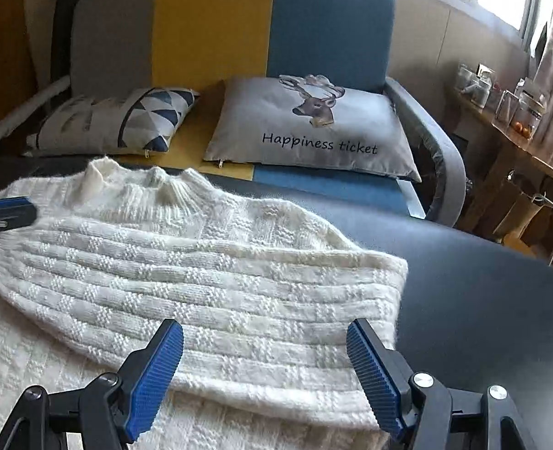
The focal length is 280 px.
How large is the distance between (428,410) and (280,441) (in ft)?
0.367

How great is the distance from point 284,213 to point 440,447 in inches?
8.67

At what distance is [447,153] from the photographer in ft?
1.604

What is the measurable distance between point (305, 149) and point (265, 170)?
0.109 meters

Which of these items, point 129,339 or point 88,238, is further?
point 88,238

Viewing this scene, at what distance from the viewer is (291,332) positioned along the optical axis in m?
0.175

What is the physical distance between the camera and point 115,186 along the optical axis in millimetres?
263

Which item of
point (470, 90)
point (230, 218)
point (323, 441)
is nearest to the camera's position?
point (323, 441)

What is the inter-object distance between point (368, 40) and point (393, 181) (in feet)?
1.527

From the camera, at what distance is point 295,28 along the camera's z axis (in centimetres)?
70.6

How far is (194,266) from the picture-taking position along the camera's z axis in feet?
0.651

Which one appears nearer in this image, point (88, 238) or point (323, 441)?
point (323, 441)

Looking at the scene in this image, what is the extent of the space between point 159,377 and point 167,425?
0.081 meters

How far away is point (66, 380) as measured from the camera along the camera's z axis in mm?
128

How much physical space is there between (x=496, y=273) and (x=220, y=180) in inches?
13.98

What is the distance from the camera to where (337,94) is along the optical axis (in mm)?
696

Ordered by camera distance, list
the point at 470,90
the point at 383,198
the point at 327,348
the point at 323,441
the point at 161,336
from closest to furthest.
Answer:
the point at 161,336, the point at 323,441, the point at 327,348, the point at 383,198, the point at 470,90

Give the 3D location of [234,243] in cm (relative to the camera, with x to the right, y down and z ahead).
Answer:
(-3.2, 1.4, 21.7)

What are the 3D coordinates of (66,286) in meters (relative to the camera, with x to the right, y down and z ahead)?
(-0.161, 0.043, 0.169)

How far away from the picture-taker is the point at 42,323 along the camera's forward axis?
14.6 cm

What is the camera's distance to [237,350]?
0.162m

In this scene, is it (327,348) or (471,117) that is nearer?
(327,348)

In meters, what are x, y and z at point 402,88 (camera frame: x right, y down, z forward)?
(0.405, -0.444, 0.771)
